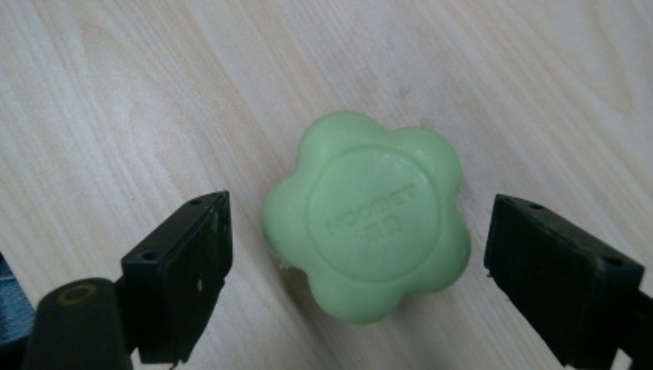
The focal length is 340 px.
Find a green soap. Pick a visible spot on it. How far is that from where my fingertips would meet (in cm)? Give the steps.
Where the fingertips would meet: pixel (352, 204), depth ~ 11.2 cm
Green soap: pixel (364, 222), depth ~ 9.6 cm
Forward = object depth - fingertip depth = 9.6 - 11.2 = -1.6 cm
Right of the fingertips ~ 0.2 cm
Down from the fingertips ~ 0.4 cm
Distance = sqrt(forward**2 + right**2 + down**2) = sqrt((-1.6)**2 + 0.2**2 + 0.4**2) = 1.7 cm
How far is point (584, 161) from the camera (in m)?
0.136
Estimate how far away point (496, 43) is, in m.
0.138
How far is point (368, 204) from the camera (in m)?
0.096
